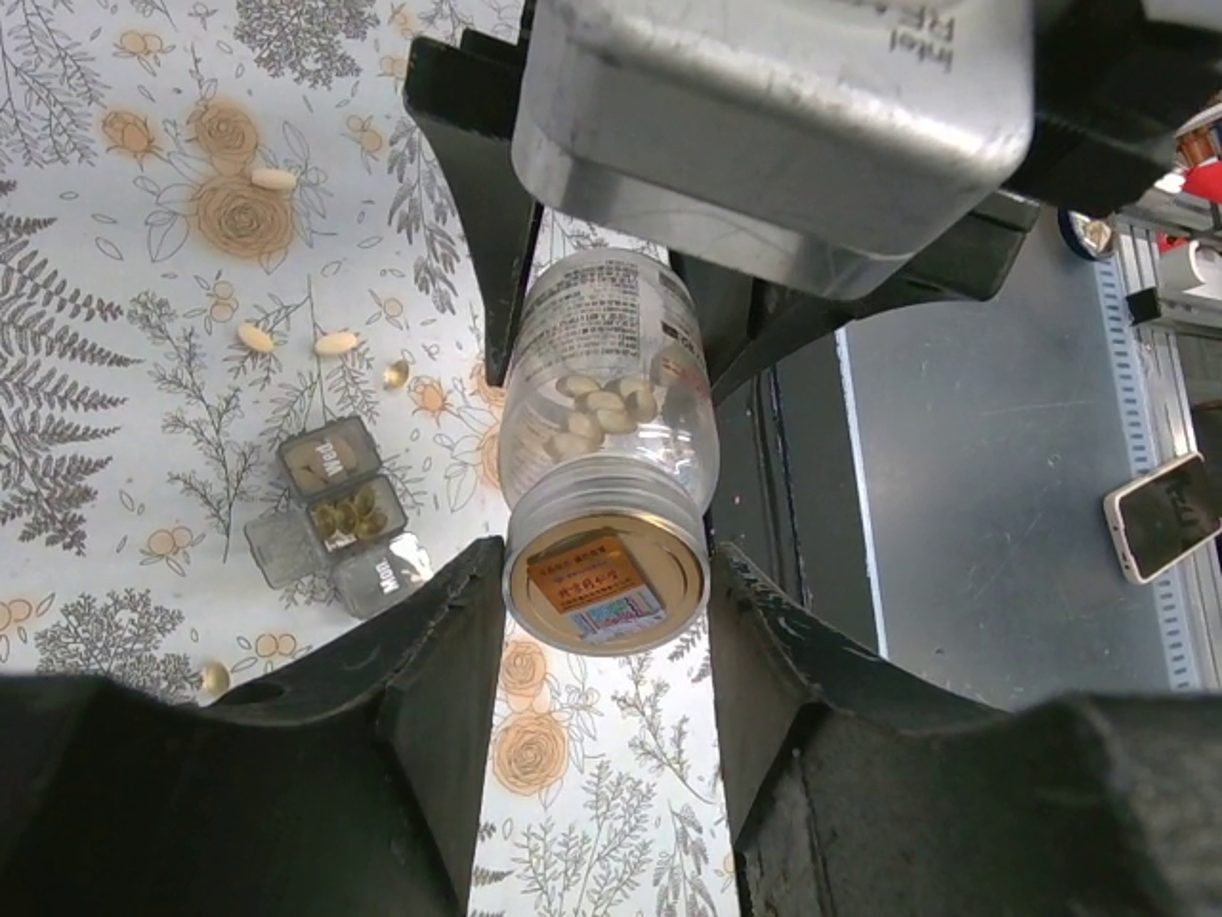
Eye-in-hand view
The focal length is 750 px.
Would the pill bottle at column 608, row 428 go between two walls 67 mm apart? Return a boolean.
true
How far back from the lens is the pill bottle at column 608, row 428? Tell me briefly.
The z-distance from the camera to the pill bottle at column 608, row 428 is 15.1 cm.
